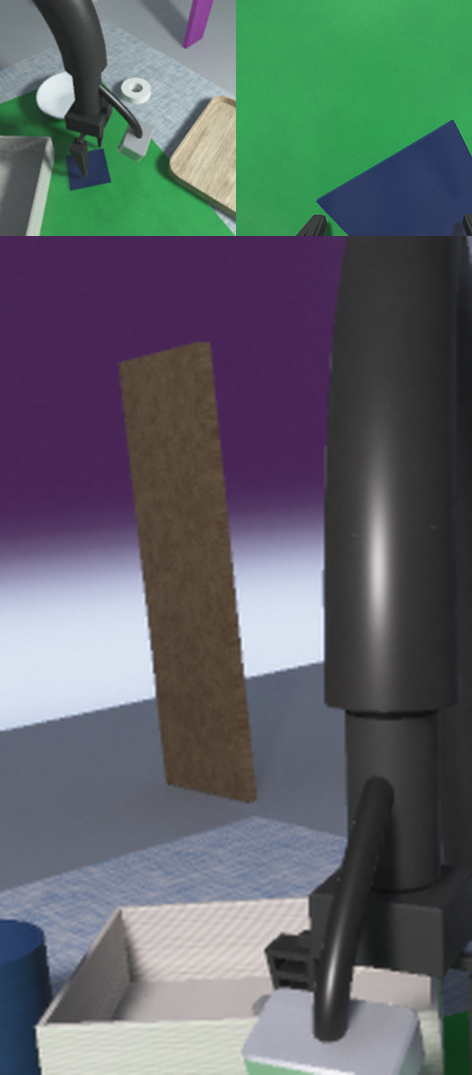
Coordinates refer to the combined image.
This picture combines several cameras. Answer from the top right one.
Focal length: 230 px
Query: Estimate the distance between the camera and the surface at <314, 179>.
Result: The distance between the lens and the surface at <314, 179> is 4.3 in.
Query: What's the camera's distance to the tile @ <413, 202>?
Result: The estimated depth of the tile @ <413, 202> from the camera is 4.1 in.
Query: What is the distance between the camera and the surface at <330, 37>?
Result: The surface at <330, 37> sits 3.6 in from the camera.
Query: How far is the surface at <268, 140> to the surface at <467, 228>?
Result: In the real scene, the surface at <268, 140> and the surface at <467, 228> are separated by 4.0 in, point to point.
